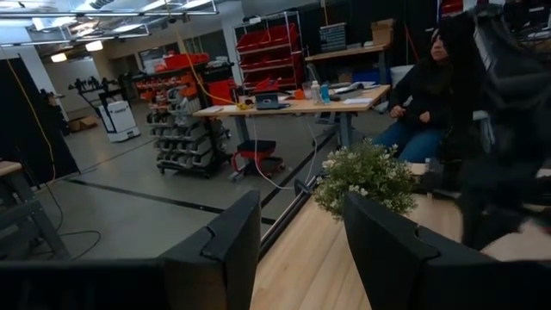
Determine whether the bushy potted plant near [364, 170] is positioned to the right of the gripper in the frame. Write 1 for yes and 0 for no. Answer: 1
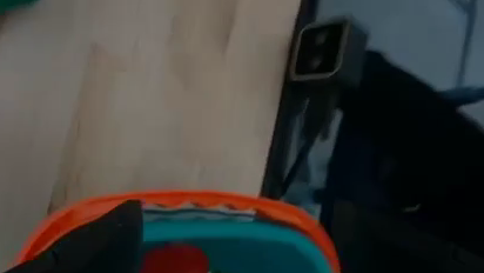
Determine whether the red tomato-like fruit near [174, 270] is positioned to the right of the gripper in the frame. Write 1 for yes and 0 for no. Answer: 0
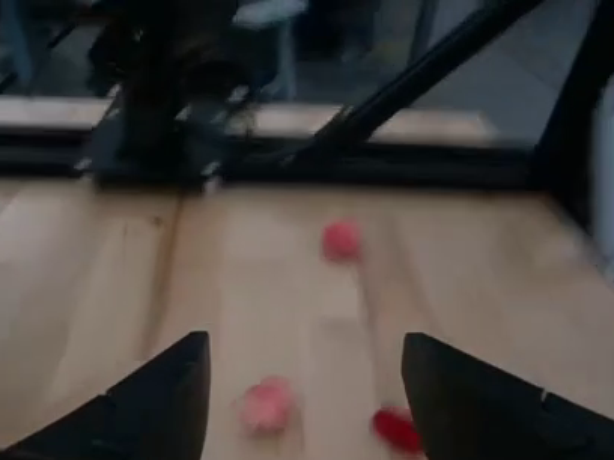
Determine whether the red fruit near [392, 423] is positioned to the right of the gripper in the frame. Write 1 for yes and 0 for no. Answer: 1
